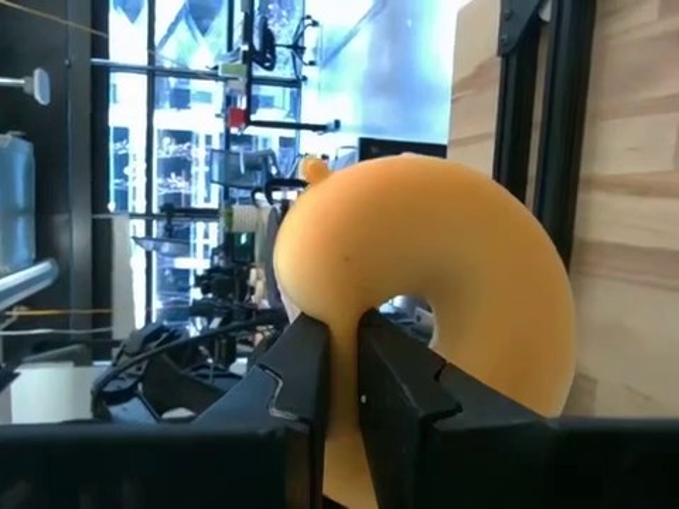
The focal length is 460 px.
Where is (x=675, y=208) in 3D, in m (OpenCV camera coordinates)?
(0.188, -0.026, 0.271)

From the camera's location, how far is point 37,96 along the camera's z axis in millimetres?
2967

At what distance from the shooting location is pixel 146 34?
387.0cm

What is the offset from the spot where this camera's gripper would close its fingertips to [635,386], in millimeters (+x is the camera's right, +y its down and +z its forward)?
(178, 63, 183)

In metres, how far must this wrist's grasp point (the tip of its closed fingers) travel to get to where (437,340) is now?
0.022

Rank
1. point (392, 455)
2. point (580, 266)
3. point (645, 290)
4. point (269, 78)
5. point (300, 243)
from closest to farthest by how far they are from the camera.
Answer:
point (392, 455) < point (300, 243) < point (645, 290) < point (580, 266) < point (269, 78)

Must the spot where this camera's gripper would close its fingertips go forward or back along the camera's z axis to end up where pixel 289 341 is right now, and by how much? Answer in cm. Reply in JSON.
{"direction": "back", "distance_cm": 2.7}

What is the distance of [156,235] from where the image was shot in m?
4.005

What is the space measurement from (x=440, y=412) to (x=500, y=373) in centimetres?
5.4

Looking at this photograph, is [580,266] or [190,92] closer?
[580,266]

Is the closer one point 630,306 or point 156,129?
point 630,306

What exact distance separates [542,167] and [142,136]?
4.226 m

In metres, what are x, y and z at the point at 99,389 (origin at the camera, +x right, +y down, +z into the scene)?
(-0.202, 0.114, 0.372)

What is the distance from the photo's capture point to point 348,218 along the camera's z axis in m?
0.101

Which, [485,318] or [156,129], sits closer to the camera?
[485,318]

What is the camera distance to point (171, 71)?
3.922m

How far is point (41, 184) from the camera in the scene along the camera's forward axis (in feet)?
12.323

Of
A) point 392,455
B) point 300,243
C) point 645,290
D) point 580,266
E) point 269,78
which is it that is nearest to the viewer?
point 392,455

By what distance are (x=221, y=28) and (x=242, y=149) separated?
1.102 meters

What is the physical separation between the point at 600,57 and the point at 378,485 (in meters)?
0.339

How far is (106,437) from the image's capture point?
3.2 cm

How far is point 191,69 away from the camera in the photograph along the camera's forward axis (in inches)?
156.39

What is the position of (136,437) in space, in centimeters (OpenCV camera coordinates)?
(-1.5, 1.3, 3.3)

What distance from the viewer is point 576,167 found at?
33.6 cm

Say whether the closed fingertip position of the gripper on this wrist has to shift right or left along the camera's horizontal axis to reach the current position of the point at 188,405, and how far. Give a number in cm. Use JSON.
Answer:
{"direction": "left", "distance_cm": 14.0}

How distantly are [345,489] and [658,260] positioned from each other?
0.263m

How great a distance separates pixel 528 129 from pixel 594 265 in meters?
0.120
